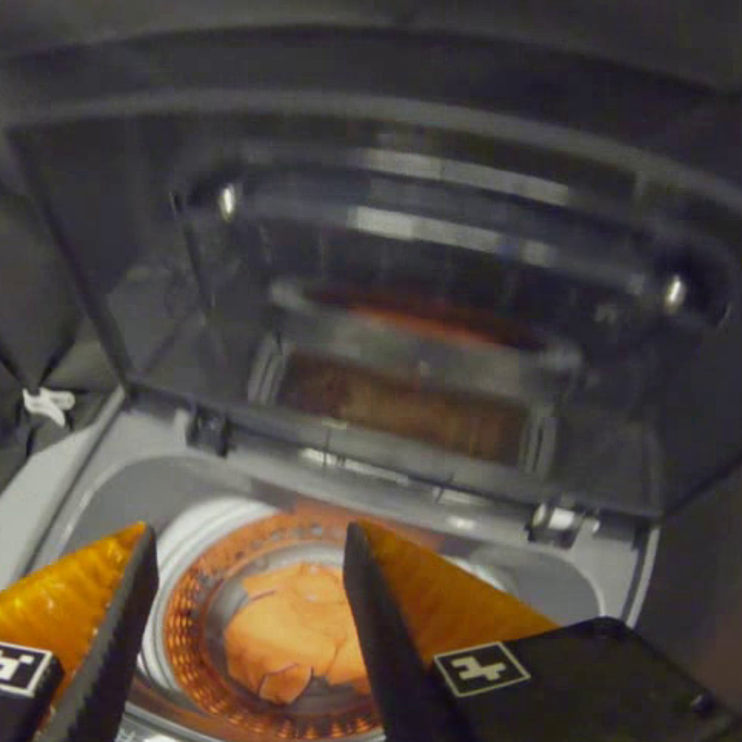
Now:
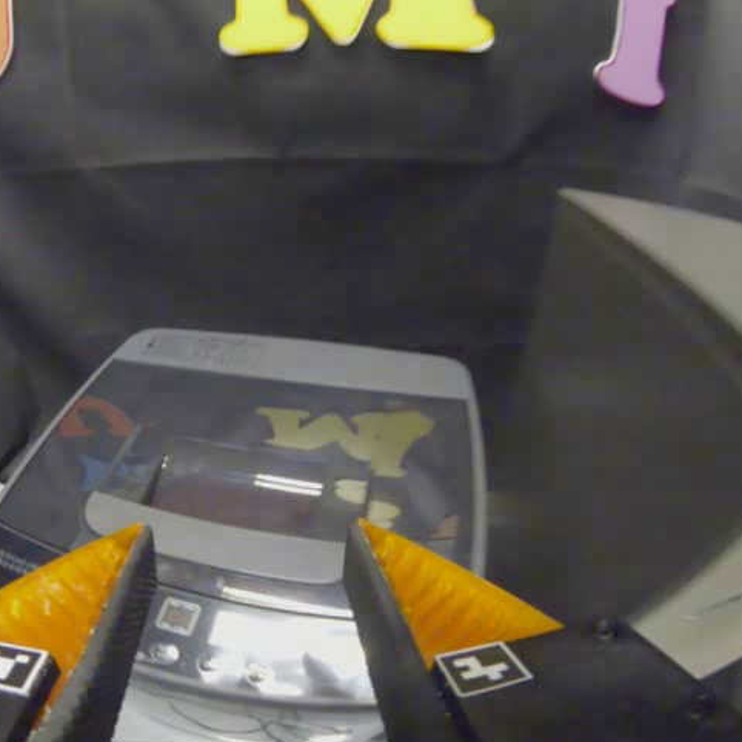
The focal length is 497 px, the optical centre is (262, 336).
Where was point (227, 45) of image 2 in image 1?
out of view
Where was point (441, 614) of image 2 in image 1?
on the gripper
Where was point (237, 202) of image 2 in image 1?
[330, 86]
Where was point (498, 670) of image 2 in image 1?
on the gripper
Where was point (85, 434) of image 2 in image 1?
hidden
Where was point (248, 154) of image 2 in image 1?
[348, 16]
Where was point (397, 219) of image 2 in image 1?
[573, 139]
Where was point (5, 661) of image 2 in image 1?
on the gripper
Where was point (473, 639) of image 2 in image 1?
on the gripper
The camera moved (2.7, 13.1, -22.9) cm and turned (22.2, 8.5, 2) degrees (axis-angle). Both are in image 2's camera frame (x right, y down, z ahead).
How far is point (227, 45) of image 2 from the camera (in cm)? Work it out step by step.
In image 1: out of view, so can't triangulate
Depth ≈ 55.9 cm
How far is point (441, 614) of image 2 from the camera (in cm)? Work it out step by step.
In image 1: it moves with the camera, so can't triangulate
Depth ≈ 9.0 cm
